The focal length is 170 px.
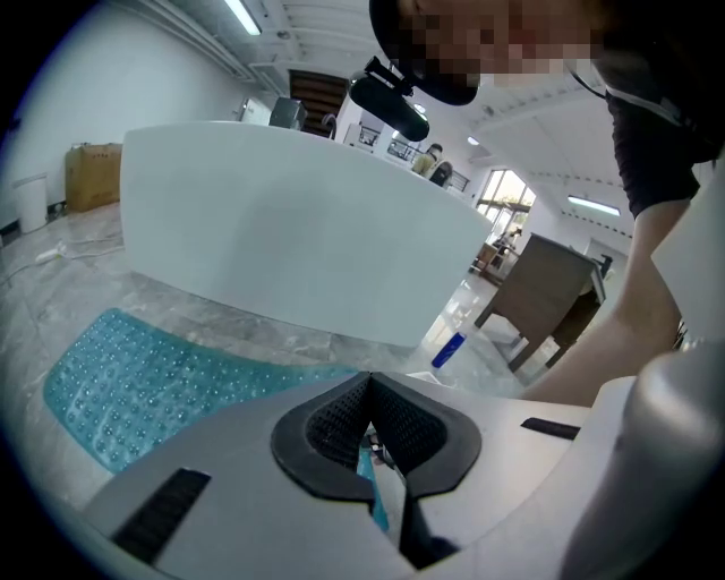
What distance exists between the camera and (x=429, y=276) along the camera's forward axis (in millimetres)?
547

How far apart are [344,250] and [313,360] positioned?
12.97 inches

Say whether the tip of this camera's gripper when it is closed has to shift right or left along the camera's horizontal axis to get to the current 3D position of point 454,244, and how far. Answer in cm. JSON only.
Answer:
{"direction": "right", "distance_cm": 26.6}

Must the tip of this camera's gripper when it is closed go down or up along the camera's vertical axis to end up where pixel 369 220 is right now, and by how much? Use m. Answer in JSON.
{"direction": "up", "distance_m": 0.236}

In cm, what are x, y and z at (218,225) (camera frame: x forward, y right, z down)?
(38.7, -43.0, -18.2)

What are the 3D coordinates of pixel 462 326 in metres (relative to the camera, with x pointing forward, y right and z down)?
(1.016, 0.619, 0.247)

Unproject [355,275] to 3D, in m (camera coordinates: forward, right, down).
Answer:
(0.520, -0.036, -0.040)

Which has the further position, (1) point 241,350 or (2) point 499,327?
(2) point 499,327

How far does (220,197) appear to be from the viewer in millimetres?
348

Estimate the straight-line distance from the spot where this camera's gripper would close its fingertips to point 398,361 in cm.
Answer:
52.5

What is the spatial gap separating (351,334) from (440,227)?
468mm

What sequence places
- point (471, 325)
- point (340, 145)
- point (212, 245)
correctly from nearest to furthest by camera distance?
point (340, 145) < point (212, 245) < point (471, 325)

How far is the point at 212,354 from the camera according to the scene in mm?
338

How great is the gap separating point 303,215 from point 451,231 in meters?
0.42

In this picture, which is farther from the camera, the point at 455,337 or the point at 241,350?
the point at 455,337

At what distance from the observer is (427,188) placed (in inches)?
15.97

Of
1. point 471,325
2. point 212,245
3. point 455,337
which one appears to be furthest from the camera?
point 471,325

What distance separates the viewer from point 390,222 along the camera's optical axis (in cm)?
44.7

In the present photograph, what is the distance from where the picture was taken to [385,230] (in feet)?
1.50

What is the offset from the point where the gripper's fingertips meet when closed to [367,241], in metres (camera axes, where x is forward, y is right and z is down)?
(0.360, -0.007, -0.185)

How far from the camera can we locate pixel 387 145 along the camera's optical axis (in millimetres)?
2463

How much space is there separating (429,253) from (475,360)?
63.9 centimetres

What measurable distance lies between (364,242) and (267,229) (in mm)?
270

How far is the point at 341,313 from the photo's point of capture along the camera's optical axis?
58.6 cm

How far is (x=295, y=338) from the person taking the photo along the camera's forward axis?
49.7cm

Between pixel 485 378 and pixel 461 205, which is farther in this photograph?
pixel 485 378

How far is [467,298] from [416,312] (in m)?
1.32
